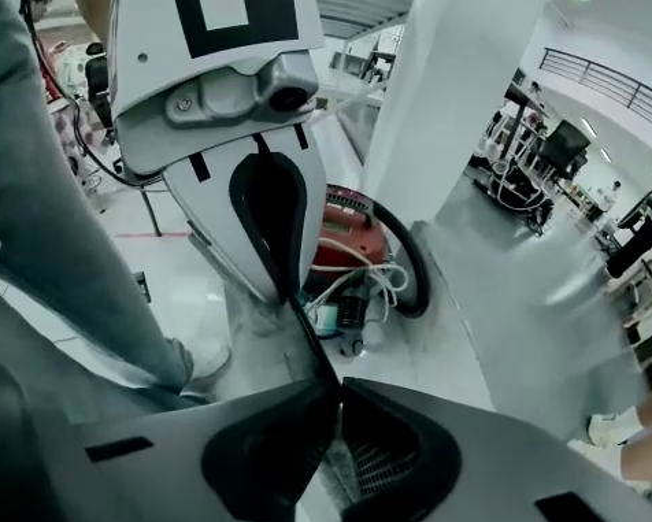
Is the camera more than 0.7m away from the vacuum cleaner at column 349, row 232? No
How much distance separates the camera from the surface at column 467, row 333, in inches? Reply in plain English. In camera coordinates, the surface at column 467, row 333 has a depth of 17.8in.
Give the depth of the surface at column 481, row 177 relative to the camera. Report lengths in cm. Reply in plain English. Looking through the camera, the surface at column 481, row 177 is about 135.8cm away.
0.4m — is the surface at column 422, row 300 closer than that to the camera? No
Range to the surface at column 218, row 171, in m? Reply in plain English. The depth of the surface at column 218, row 171 is 0.096m.
